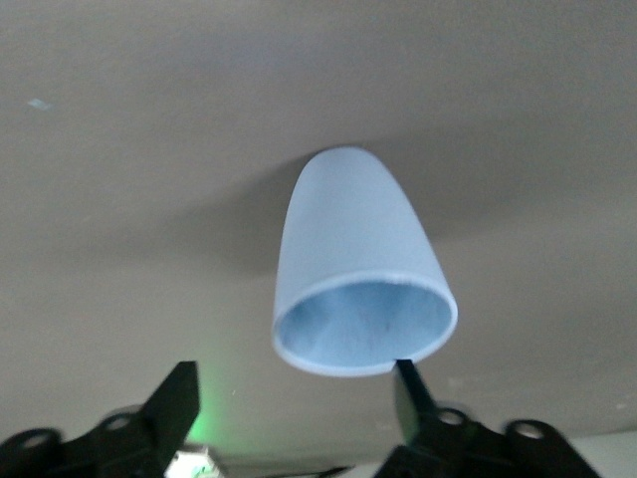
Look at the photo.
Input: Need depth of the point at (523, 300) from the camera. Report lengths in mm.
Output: 331
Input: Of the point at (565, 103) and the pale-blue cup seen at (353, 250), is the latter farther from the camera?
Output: No
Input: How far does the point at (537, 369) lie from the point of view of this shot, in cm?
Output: 42.9
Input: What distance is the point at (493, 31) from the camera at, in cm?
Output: 17.6
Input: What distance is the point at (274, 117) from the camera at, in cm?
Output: 20.1
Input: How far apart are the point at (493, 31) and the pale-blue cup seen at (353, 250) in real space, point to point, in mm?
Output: 123
